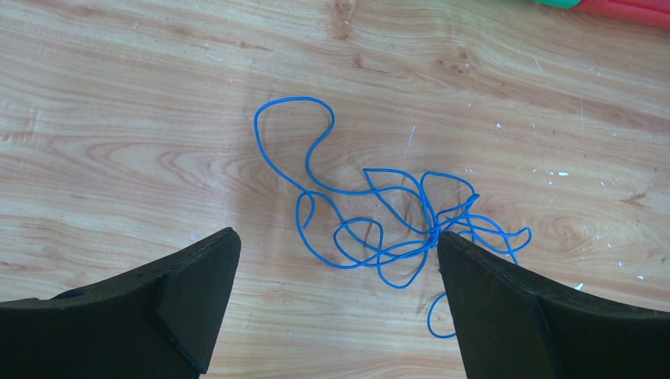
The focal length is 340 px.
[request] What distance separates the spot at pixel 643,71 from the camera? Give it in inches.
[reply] around 10.6 in
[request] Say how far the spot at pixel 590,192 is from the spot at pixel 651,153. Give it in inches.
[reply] around 2.5 in
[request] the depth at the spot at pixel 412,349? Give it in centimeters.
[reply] around 26.8 cm
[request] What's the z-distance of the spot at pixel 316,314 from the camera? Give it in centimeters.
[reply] around 25.2 cm
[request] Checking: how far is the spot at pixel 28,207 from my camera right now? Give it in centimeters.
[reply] around 21.2 cm
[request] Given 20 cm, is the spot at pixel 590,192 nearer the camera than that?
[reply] no
